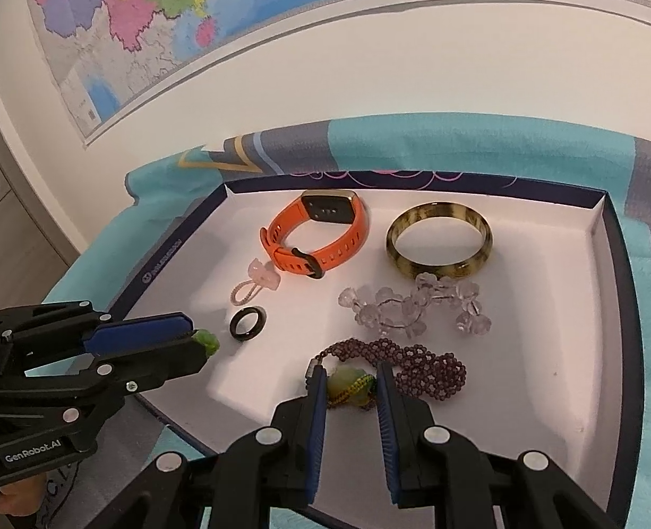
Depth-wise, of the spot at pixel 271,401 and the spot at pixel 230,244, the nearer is the spot at pixel 271,401.
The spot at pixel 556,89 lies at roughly 17 cm from the camera.
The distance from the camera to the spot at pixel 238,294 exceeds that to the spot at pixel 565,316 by 9 cm.
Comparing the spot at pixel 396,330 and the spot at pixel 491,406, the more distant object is the spot at pixel 396,330.
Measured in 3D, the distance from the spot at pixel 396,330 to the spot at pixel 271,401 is 7 cm.
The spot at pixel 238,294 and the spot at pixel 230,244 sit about 6 cm from each other.
